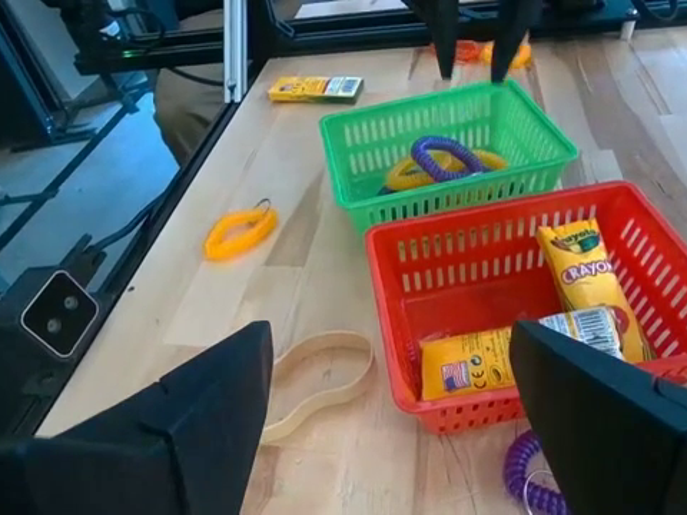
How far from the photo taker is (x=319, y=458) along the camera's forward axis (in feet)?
0.77

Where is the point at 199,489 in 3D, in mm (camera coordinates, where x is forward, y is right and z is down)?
(67, -21, 33)

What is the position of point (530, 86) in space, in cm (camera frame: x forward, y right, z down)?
(44.5, 18.2, -16.7)

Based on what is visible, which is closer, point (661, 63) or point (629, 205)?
point (629, 205)

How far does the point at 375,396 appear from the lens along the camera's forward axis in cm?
25.3

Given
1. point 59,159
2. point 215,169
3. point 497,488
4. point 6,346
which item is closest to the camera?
point 497,488

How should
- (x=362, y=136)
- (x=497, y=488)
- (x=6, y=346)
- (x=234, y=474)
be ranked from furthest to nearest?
(x=362, y=136) > (x=6, y=346) > (x=497, y=488) > (x=234, y=474)

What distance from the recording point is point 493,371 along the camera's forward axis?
0.22 m

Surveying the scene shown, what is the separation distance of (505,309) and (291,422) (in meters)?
0.14

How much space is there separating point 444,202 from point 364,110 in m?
0.11

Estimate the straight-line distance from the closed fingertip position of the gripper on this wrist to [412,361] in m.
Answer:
0.15

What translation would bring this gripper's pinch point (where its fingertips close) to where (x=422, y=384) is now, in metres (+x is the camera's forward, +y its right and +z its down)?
(0.131, 0.028, 0.047)

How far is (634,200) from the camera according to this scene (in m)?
0.24

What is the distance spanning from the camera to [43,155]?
7.685ft

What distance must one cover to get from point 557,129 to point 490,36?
0.28m

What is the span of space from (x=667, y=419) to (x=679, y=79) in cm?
47.7

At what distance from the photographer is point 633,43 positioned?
0.47 m

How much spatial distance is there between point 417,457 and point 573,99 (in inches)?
14.03

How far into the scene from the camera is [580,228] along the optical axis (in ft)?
0.83

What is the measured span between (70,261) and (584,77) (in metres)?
0.47

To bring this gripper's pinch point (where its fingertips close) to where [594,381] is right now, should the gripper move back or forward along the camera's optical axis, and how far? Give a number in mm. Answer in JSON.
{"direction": "back", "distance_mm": 34}

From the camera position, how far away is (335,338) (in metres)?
0.28

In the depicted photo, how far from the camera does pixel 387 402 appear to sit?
24.9cm

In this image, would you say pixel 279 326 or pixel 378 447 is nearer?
pixel 378 447

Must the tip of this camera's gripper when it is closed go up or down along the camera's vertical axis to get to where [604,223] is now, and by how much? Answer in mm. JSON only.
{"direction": "up", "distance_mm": 38}

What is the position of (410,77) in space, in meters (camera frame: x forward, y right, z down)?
(0.495, 0.072, -0.193)

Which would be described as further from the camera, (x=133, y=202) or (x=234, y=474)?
(x=133, y=202)
